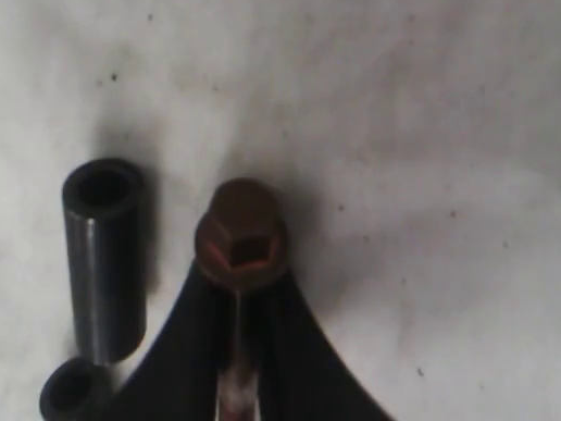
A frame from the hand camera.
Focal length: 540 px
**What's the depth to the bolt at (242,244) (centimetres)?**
8.5cm.

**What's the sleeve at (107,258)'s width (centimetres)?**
1.4cm.

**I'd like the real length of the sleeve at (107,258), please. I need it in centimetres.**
4.0cm.

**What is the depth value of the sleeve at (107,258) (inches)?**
3.7in.

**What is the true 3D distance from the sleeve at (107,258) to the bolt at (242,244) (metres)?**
0.026m.

